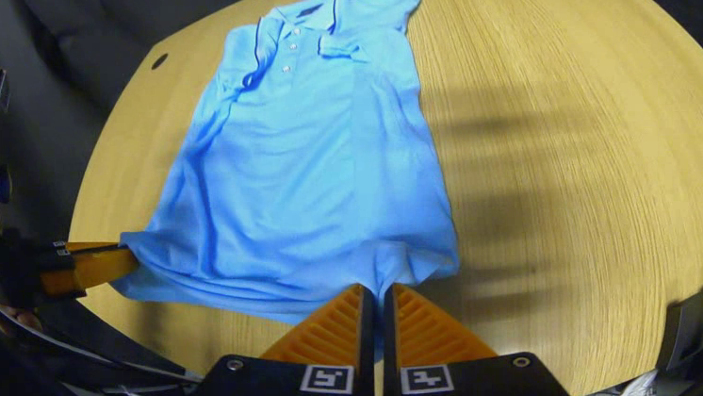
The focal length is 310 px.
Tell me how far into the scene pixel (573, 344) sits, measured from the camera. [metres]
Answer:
0.131
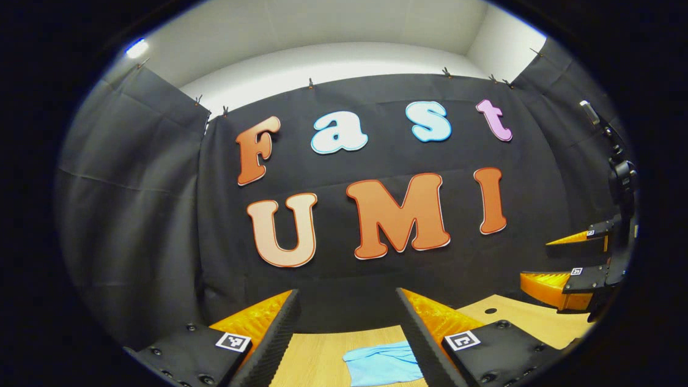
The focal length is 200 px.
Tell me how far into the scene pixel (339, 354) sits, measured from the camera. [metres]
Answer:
0.450
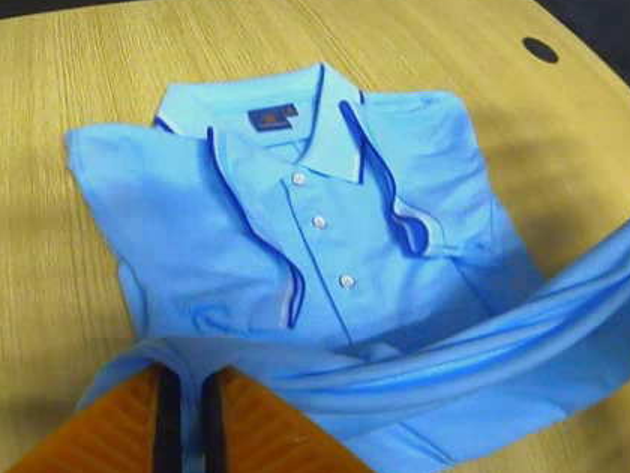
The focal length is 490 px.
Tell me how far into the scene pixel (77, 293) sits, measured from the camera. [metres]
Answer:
0.254
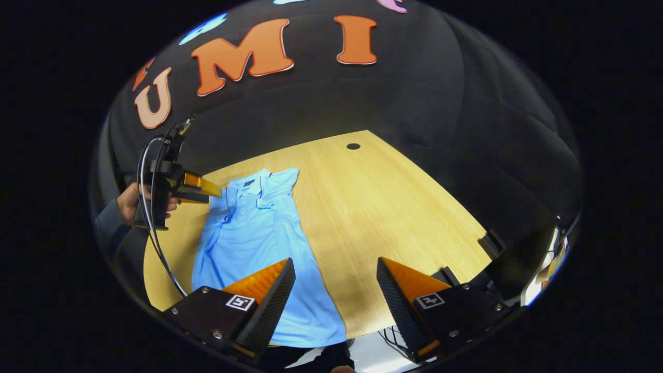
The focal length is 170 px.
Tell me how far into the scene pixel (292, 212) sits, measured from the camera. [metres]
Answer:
0.373
